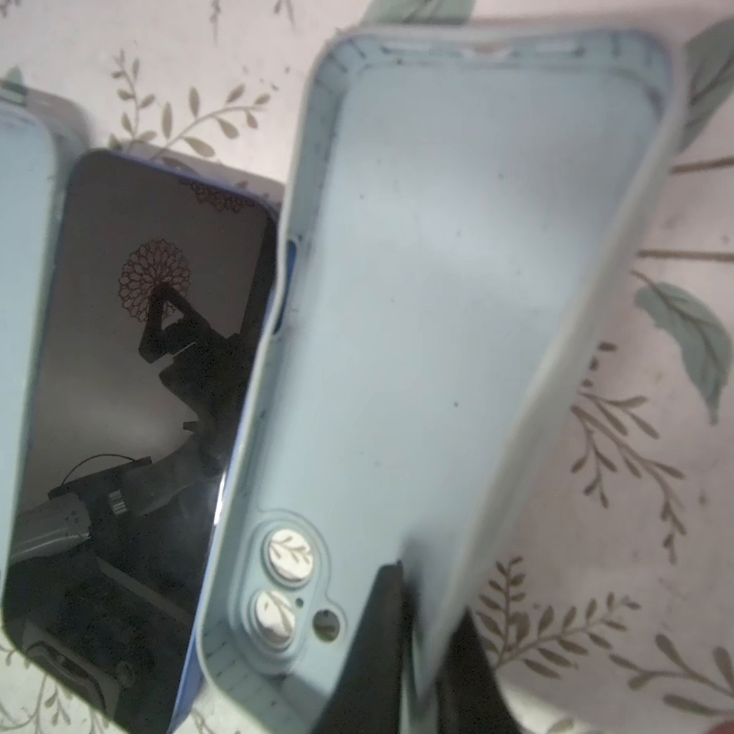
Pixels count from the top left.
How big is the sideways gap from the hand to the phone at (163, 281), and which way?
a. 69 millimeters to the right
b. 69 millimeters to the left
b

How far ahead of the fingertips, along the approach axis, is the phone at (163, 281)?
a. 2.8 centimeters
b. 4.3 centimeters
b

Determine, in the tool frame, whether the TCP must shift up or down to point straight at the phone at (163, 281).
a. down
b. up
b

